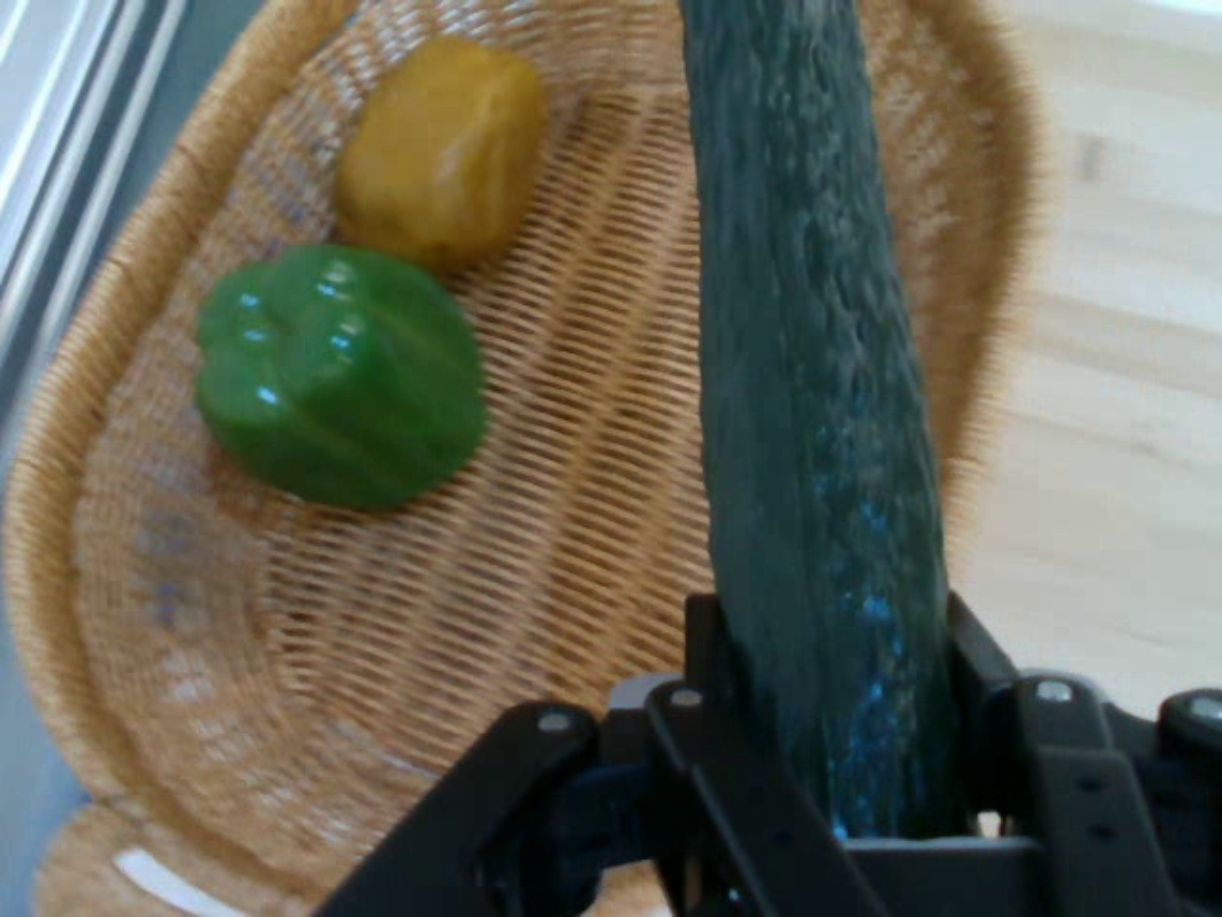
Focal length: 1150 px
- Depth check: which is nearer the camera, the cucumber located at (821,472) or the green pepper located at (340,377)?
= cucumber
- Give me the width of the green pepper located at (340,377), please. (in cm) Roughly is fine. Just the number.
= 9
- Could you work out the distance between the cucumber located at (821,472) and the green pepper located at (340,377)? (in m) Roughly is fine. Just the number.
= 0.20
